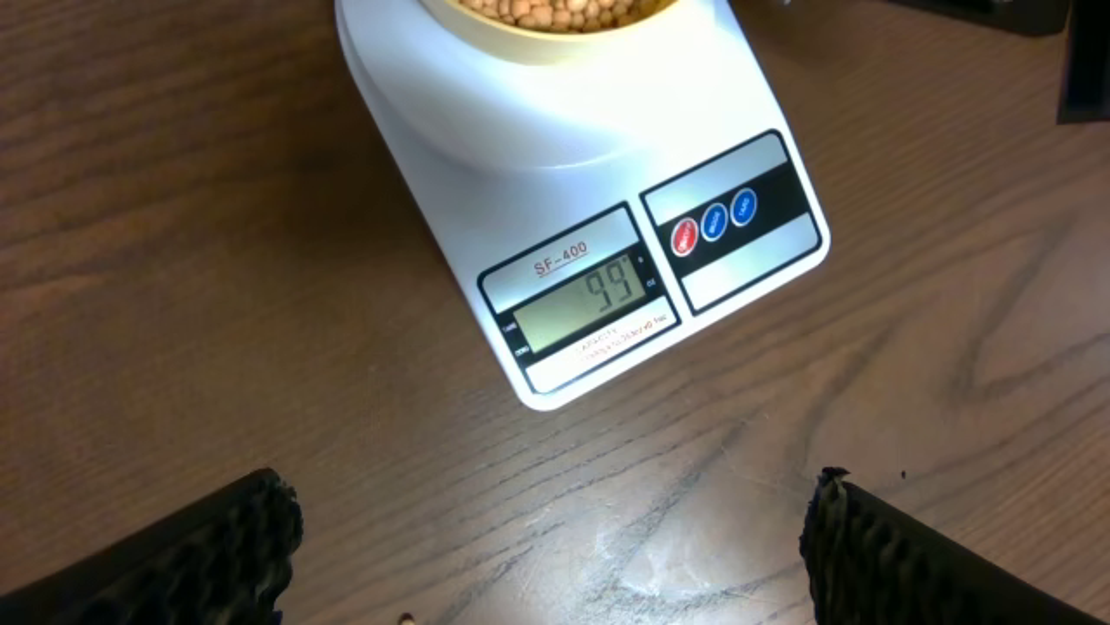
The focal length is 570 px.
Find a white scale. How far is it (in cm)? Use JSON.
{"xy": [607, 179], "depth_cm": 22.3}
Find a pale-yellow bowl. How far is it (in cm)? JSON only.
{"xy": [526, 46], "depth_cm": 16.9}
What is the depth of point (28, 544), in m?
0.212
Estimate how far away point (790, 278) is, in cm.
24.2
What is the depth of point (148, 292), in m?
0.220
